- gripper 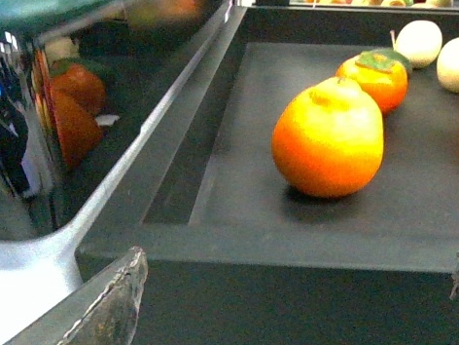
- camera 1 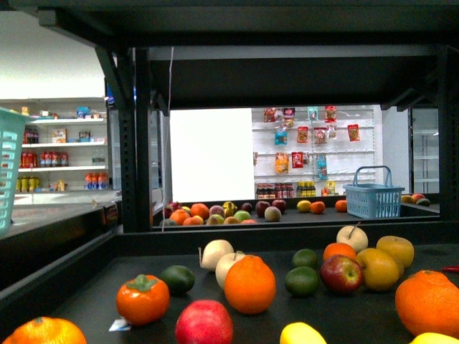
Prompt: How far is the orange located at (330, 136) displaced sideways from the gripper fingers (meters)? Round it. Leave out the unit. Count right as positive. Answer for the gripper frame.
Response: 0.04

